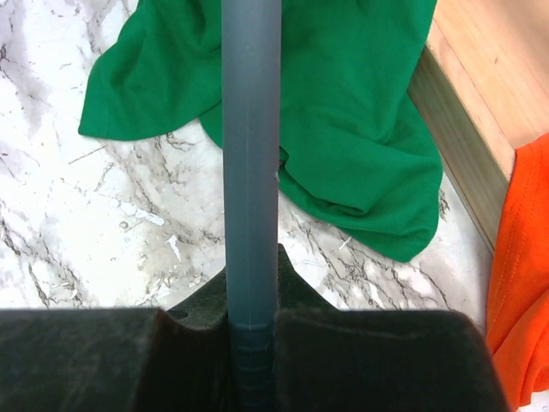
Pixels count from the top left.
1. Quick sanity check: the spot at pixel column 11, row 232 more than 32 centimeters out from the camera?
No.
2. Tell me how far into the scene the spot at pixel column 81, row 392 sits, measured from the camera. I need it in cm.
It's roughly 3.0 centimeters from the lens.
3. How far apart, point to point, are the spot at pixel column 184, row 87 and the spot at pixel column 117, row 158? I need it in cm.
I'd say 7.6 centimeters.
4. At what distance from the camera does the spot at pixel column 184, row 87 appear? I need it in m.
The camera is 0.248 meters from the spot at pixel column 184, row 87.
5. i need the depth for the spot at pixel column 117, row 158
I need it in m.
It's roughly 0.262 meters from the lens.
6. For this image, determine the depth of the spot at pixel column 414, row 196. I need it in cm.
It's about 23.3 centimeters away.
